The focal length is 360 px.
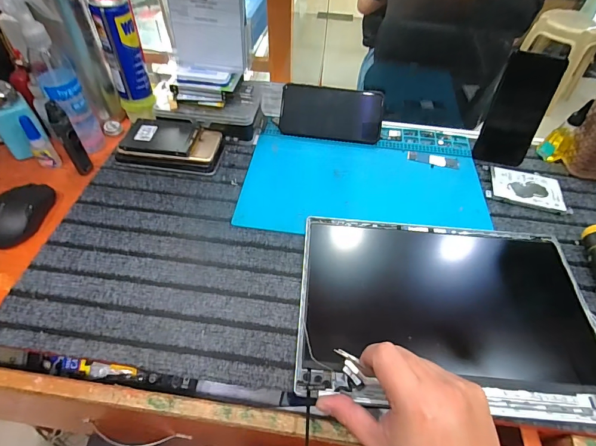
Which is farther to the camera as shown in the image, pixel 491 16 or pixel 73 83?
pixel 491 16

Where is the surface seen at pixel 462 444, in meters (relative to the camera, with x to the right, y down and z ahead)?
(0.118, 0.159, 0.258)

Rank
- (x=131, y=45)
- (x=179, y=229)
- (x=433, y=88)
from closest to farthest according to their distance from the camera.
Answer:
(x=179, y=229), (x=131, y=45), (x=433, y=88)

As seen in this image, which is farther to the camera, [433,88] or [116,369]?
[433,88]

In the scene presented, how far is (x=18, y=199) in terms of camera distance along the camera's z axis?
17.54 inches

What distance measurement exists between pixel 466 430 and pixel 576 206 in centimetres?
41.1

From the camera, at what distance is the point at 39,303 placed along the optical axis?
1.290 feet

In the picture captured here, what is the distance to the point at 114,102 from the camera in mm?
585

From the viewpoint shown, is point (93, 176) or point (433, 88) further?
point (433, 88)

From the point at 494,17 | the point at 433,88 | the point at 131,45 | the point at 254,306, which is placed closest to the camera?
the point at 254,306

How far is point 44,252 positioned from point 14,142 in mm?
189

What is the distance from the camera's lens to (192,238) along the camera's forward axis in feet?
1.500

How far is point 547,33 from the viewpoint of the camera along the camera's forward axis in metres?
1.793

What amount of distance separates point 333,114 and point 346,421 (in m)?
0.430

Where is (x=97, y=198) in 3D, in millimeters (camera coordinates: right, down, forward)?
(-274, -34, 491)

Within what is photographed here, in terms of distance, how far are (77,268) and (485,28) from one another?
3.011 feet

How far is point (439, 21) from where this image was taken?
849mm

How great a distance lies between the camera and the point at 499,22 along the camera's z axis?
31.58 inches

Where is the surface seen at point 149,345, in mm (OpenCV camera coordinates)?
(-152, 126, 370)

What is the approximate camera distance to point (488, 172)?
545 millimetres

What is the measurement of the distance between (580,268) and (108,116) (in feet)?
2.340

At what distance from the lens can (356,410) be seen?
1.005ft

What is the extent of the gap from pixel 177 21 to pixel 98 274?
0.353 meters
